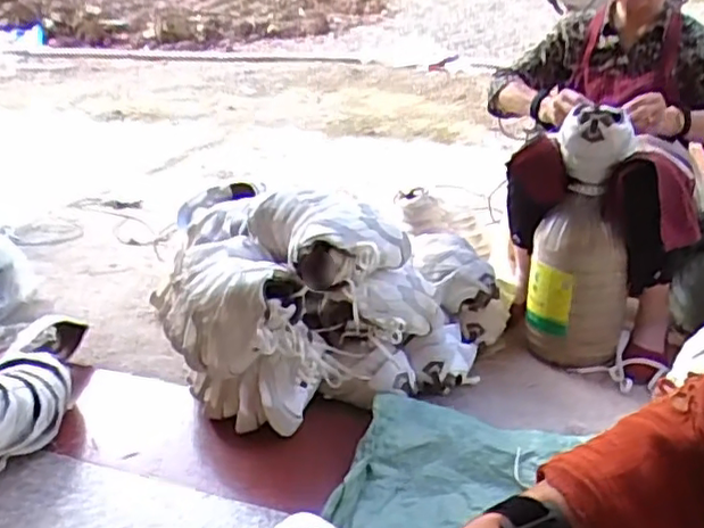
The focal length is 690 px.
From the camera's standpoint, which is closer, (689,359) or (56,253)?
(689,359)

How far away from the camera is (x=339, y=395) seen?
50.17 inches

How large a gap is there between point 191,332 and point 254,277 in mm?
150

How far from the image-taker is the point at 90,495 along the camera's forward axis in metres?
1.13

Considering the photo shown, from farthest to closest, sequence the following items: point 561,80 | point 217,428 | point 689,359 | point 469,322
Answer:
point 561,80 → point 469,322 → point 217,428 → point 689,359

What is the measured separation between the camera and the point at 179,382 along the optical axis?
137.7 cm

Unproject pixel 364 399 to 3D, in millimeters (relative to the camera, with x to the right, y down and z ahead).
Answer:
(24, 252, 1280)

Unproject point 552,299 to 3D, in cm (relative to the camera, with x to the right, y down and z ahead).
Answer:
(42.2, 7.6, 143.7)

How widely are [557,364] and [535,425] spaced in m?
0.29

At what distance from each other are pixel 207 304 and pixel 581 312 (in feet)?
2.52

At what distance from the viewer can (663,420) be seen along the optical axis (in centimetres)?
39.1

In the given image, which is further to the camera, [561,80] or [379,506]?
[561,80]

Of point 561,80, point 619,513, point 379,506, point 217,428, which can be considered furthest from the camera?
point 561,80

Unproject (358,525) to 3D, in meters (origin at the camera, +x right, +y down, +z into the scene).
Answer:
(0.010, 0.383, 1.017)

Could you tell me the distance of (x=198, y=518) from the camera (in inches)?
42.34

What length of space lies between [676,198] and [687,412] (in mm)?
1040

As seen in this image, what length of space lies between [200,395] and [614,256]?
2.868ft

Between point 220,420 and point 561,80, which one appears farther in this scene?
point 561,80

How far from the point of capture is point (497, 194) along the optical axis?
224.2cm

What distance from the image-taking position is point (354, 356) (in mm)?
1295

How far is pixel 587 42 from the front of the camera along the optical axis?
1.73m

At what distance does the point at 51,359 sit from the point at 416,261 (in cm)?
74.2

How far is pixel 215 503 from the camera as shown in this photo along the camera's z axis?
110.1cm
